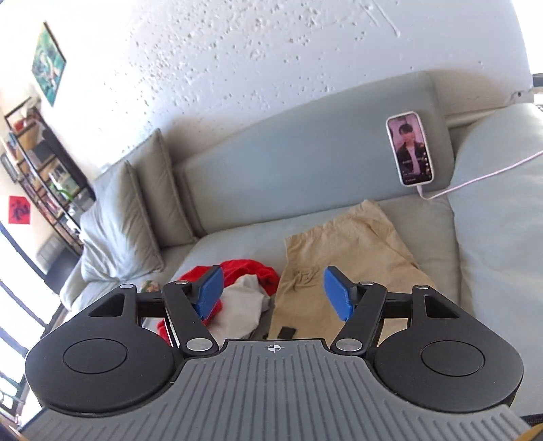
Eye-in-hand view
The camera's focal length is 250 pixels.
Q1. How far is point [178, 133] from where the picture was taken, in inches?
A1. 37.1

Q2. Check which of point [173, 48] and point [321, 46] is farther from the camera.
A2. point [173, 48]

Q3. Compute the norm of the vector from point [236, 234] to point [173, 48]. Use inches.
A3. 27.1

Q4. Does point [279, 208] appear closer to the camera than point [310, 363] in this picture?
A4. no

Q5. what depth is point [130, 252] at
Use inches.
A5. 35.7

